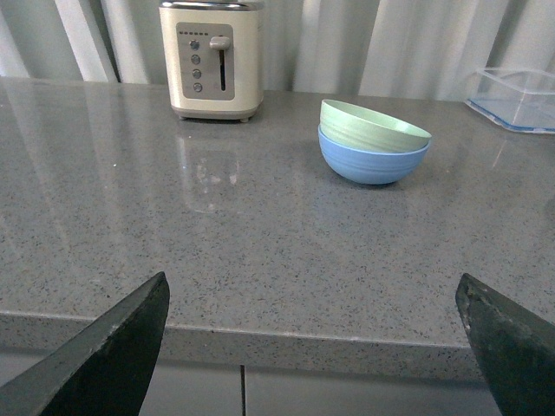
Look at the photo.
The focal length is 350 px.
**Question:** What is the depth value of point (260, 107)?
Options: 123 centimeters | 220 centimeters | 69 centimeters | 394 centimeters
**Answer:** 69 centimeters

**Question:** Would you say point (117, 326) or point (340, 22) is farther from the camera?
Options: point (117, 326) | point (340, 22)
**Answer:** point (340, 22)

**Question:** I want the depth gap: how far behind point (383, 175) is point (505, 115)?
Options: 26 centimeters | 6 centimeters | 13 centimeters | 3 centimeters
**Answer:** 26 centimeters

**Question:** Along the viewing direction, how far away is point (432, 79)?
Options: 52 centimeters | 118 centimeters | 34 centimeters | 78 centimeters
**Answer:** 78 centimeters

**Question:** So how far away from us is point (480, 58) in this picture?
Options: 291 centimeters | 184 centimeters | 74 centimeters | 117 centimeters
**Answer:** 74 centimeters

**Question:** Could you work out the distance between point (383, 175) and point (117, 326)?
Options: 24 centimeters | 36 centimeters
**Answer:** 36 centimeters

